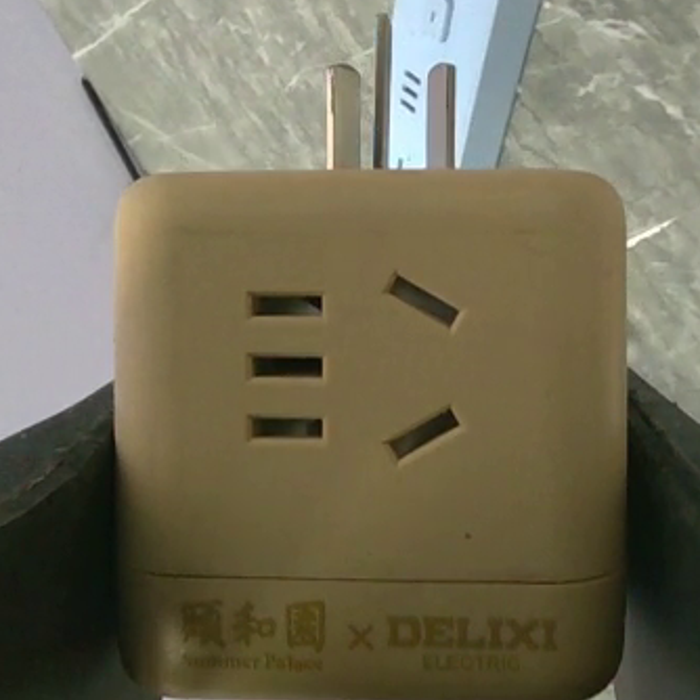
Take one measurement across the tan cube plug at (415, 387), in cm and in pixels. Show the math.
Real span ≈ 5.4 cm
Edge pixels: (116, 387), (625, 387)
Span in pixels = 625 - 116 = 509 px
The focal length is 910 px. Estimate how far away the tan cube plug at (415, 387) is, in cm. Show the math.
Distance from the camera = focal length * real span / span in pixels = 910 * 5.4 / 509 = 9.7 cm
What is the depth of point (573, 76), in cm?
31.0
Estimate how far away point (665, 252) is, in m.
0.32
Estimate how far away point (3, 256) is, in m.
0.56
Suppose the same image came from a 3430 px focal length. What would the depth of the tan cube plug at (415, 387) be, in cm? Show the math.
Distance from the camera = focal length * real span / span in pixels = 3430 * 5.4 / 509 = 36.4 cm
